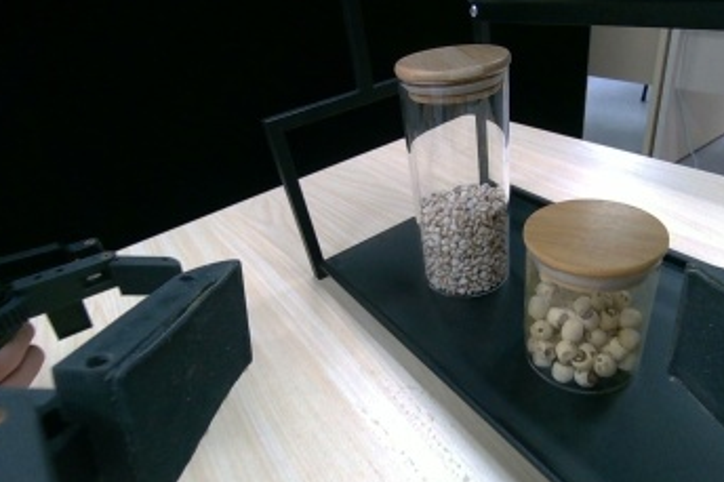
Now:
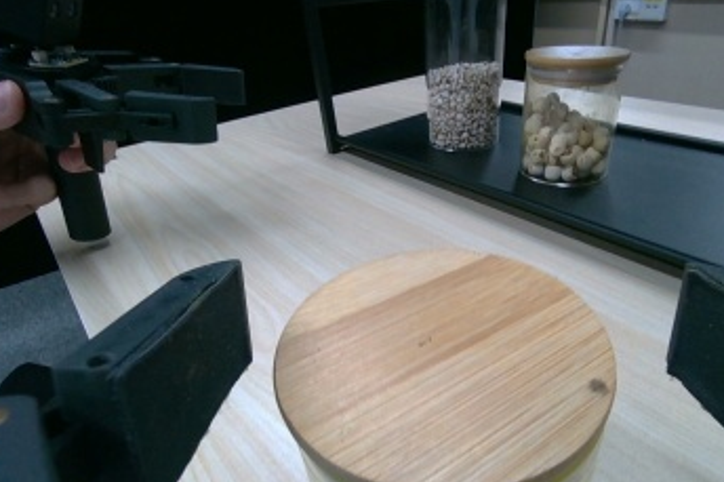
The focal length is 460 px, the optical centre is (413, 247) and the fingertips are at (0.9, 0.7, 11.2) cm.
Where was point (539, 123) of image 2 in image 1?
[546, 304]
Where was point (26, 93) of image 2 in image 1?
out of view
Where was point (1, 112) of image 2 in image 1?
out of view
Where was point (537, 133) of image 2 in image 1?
[543, 319]
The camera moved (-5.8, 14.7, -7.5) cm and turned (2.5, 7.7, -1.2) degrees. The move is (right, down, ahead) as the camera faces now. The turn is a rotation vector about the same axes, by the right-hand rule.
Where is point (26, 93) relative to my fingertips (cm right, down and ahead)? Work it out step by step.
Same point in image 1: out of view, so can't triangulate
Depth ≈ 23.7 cm
Right of the camera ≈ -20.2 cm
Down from the camera ≈ -8.0 cm
From the fingertips = (right, down, depth) − fingertips = (-20.2, -8.0, 23.7) − (0.9, 0.7, 11.2) = (-21.1, -8.7, 12.5) cm
Between the fingers? no
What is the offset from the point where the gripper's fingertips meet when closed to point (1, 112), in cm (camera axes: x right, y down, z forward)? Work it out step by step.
Same point in image 1: out of view, so can't triangulate
Depth ≈ 23.3 cm
Right of the camera ≈ -21.1 cm
Down from the camera ≈ -6.9 cm
From the fingertips = (right, down, depth) − fingertips = (-21.1, -6.9, 23.3) − (0.9, 0.7, 11.2) = (-22.0, -7.6, 12.1) cm
Between the fingers? no
